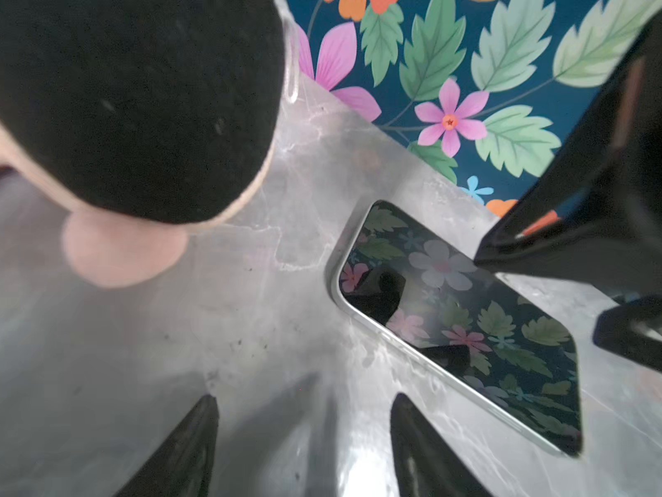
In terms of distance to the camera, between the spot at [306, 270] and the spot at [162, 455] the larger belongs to the spot at [306, 270].
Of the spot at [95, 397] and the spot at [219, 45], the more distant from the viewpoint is the spot at [95, 397].
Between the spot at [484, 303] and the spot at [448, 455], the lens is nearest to the spot at [448, 455].
